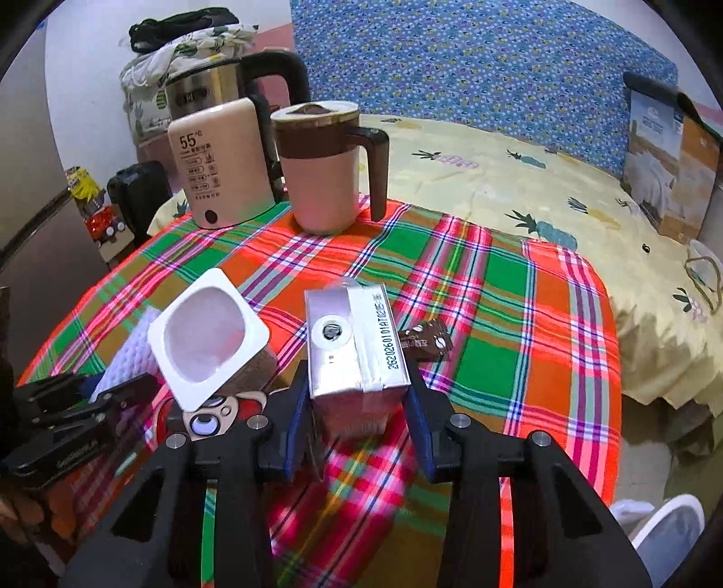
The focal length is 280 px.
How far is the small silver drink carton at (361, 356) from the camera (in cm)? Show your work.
Actual size ~ 3.8 cm
Edges: (308, 364), (403, 350)
Apparent size = sqrt((403 - 308)**2 + (364 - 350)**2) = 96 px
Depth = focal length * actual size / apparent size = 280 * 3.8 / 96 = 11.1 cm
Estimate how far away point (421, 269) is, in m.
0.250
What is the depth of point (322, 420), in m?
0.119
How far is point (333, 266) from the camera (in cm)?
26.0
